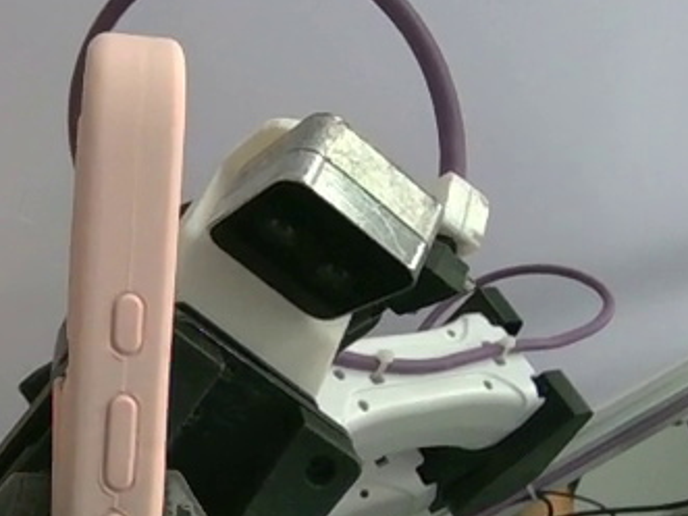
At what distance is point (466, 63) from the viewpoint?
2.594ft

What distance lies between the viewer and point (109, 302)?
0.310 feet

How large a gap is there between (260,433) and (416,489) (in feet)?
1.122

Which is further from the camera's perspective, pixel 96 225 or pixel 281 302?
pixel 281 302

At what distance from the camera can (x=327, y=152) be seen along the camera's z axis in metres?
0.207

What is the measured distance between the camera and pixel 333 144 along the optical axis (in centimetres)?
20.8

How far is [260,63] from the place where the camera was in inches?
29.59

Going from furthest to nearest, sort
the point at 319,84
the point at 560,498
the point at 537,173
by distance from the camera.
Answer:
the point at 560,498, the point at 537,173, the point at 319,84

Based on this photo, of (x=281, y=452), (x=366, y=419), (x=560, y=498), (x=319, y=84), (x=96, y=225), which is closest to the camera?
(x=96, y=225)

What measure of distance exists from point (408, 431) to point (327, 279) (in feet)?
0.791

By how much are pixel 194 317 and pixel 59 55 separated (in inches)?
21.98

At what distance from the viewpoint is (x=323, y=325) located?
24.0 centimetres

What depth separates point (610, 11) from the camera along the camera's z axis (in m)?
0.806

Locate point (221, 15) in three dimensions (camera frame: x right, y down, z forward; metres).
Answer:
(-0.101, -0.195, 0.736)

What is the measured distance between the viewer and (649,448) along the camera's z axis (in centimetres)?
99.4

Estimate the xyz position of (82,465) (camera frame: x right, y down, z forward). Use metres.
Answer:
(-0.029, 0.023, 0.094)

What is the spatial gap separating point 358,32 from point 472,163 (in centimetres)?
14.9

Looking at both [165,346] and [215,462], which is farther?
[215,462]

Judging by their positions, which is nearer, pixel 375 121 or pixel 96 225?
pixel 96 225

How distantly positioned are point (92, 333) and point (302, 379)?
0.489 ft

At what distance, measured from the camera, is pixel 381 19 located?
2.514ft

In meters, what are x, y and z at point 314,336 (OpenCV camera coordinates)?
(-0.008, 0.021, 0.239)

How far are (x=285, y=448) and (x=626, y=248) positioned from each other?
2.287ft
